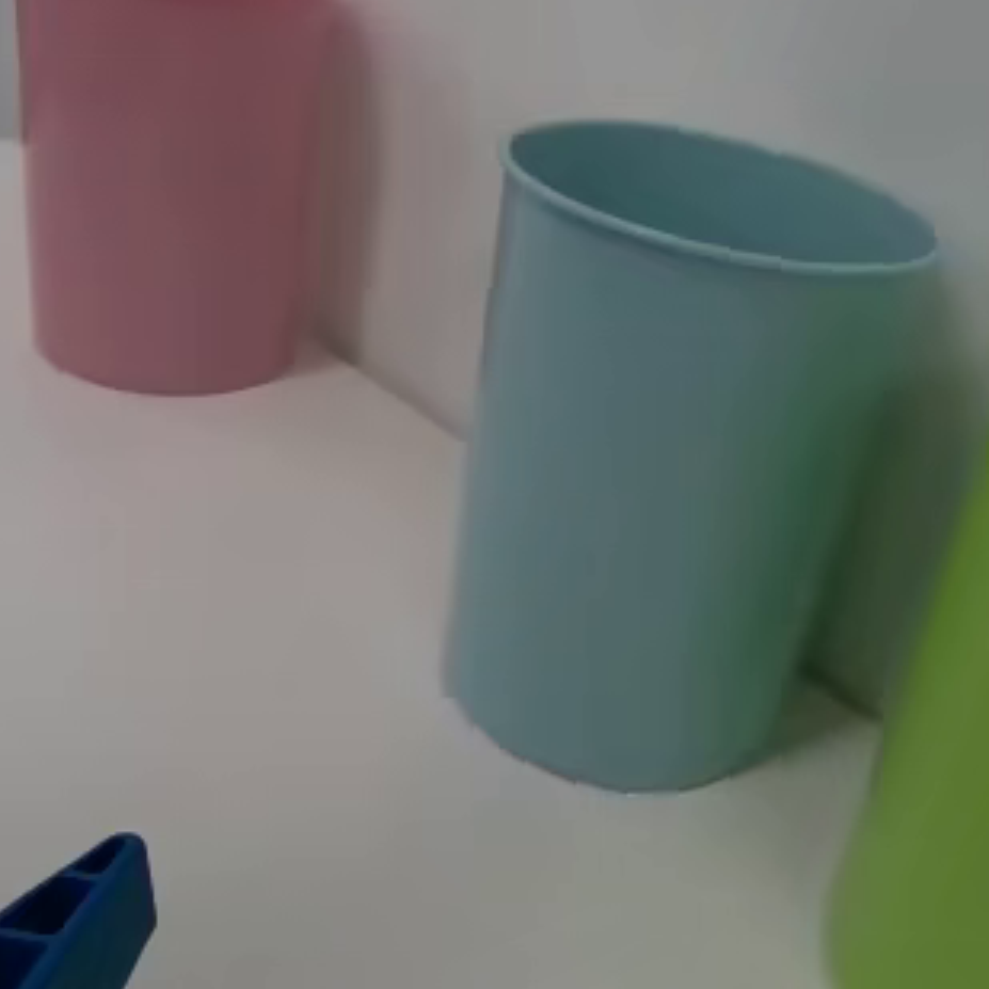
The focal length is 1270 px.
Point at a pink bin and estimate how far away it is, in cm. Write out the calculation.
Position in the image: (171, 126)
Edge pixels: (27, 158), (312, 158)
Size in pixels = 312 − 27 = 285 px
Actual size ≈ 14.6 cm
Distance from the camera = focal length × actual size ÷ size in pixels = 1270 × 14.6 ÷ 285 = 65.1 cm
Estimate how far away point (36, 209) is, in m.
0.67
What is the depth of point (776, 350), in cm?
39.9
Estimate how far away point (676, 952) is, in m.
0.43
